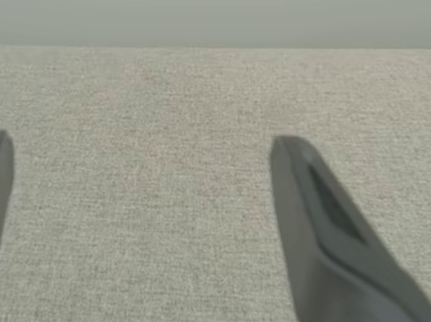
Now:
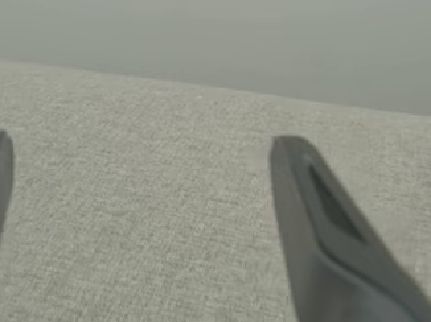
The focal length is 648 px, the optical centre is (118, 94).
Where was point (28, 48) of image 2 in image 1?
out of view
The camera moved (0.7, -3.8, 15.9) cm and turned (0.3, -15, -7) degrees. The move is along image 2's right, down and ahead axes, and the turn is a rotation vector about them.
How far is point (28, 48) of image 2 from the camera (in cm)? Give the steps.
Match in image 1: out of view, so can't triangulate
Depth ≈ 66.9 cm
